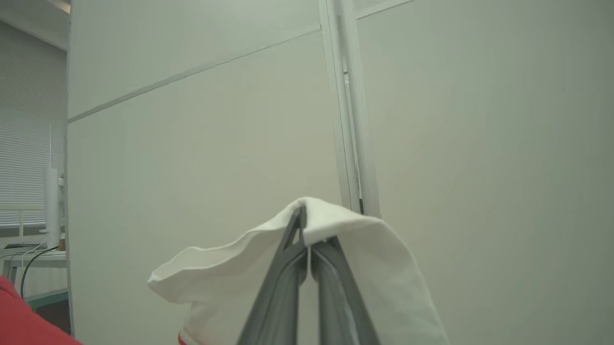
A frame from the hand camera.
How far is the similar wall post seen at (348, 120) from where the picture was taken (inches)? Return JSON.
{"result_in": 20.0}
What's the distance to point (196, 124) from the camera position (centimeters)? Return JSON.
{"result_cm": 58.6}
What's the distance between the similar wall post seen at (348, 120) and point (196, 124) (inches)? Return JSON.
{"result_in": 14.6}
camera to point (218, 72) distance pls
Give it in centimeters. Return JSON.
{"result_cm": 56.9}
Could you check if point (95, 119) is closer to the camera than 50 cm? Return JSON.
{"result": false}
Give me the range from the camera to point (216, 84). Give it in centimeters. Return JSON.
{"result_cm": 57.2}
